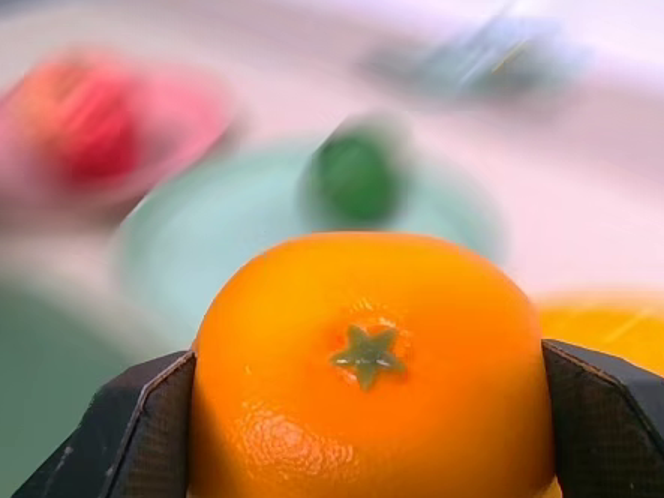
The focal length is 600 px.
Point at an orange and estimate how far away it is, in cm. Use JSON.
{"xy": [373, 495], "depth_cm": 8.0}
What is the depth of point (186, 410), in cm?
9.2
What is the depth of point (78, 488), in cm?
6.3
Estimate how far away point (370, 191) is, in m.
0.326
